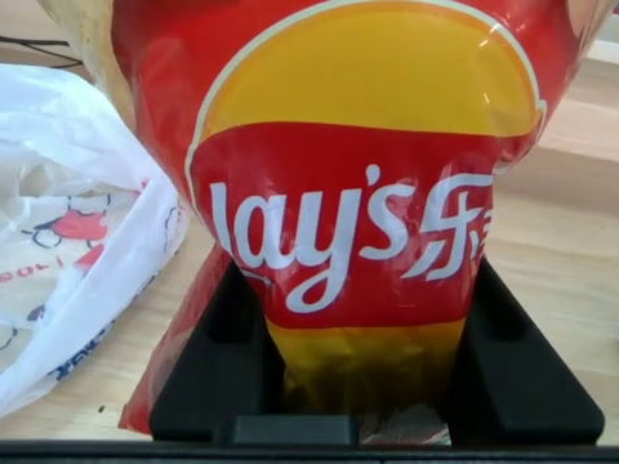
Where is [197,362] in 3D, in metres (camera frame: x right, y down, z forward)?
(-0.020, 0.024, 0.076)

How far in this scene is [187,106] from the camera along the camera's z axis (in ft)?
0.23

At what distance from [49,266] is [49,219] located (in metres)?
0.06

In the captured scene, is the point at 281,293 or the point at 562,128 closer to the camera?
the point at 281,293

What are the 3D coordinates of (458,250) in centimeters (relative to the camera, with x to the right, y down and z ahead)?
(2.6, 0.3, 7.3)

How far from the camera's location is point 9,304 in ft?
1.01

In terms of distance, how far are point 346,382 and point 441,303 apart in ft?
0.08

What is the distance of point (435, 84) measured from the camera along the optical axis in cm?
6.2

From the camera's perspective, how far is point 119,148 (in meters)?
0.37

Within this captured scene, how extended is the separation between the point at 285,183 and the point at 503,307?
53 mm

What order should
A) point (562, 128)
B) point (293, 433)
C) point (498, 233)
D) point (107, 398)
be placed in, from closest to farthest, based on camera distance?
point (293, 433) < point (107, 398) < point (498, 233) < point (562, 128)

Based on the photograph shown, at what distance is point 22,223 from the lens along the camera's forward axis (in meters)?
0.36

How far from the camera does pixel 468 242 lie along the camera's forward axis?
7.3 centimetres

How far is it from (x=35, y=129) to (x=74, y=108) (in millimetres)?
35

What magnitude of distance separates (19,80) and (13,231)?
0.12 meters

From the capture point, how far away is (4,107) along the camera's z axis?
0.34 m

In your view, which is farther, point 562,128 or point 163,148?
point 562,128

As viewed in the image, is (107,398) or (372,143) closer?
(372,143)

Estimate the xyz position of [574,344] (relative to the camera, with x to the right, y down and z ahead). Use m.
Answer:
(0.220, 0.094, 0.345)

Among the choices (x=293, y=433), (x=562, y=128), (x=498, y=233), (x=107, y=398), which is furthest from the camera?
(x=562, y=128)

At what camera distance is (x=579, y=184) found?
0.51 metres

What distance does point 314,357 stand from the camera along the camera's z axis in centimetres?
8.0

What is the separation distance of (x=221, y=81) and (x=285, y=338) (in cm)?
4.6
